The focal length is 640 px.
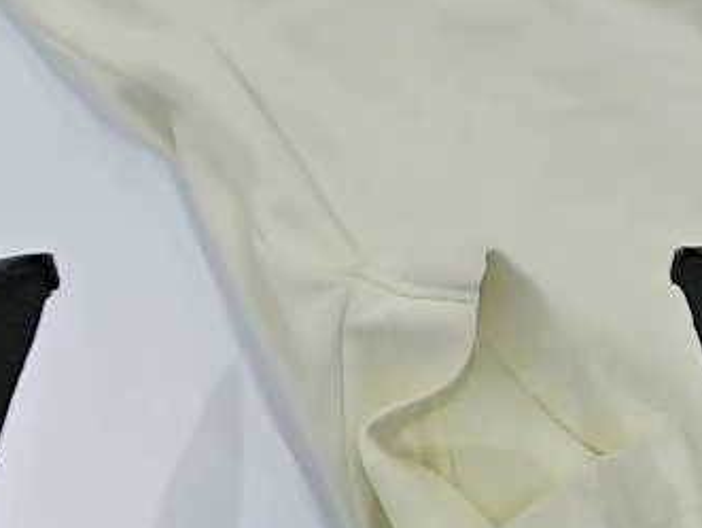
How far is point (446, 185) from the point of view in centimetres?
22.7

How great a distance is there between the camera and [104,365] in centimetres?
18.0

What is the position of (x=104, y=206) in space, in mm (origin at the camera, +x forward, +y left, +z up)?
(205, 75, 18)

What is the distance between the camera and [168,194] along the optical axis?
8.24 inches

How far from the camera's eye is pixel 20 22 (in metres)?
0.237

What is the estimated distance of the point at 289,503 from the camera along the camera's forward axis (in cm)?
16.8

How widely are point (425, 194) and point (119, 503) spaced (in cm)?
13.0

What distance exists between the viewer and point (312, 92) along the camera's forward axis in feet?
0.787

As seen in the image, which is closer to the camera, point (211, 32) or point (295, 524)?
point (295, 524)

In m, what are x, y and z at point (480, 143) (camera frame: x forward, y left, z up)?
(0.241, -0.050, 0.046)

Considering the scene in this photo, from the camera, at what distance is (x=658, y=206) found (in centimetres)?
24.0

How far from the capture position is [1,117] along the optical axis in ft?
0.715

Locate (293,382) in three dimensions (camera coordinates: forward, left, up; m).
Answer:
(0.182, 0.016, -0.033)

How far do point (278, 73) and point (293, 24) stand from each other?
0.028 m

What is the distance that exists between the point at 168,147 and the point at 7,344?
14.1cm

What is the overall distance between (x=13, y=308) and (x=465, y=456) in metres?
0.120

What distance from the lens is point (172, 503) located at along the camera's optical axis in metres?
0.165

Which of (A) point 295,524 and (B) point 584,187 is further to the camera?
(B) point 584,187

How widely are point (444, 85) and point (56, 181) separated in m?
0.142

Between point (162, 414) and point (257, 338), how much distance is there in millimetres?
32
